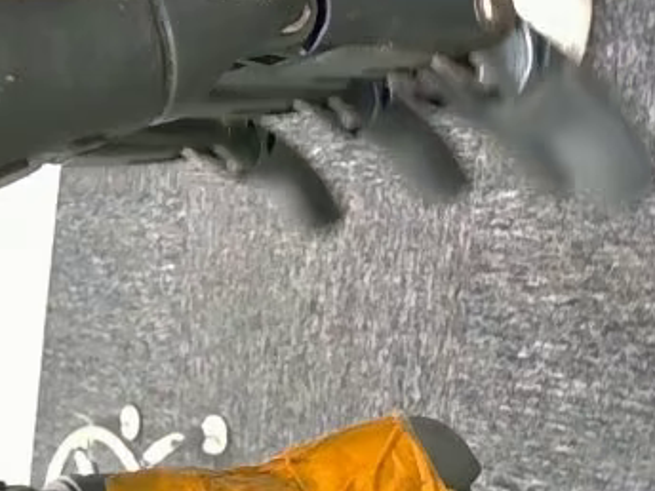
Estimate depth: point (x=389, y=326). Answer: 0.902 meters
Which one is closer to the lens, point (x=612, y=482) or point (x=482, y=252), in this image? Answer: point (x=612, y=482)
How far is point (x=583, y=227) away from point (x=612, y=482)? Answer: 0.232 meters
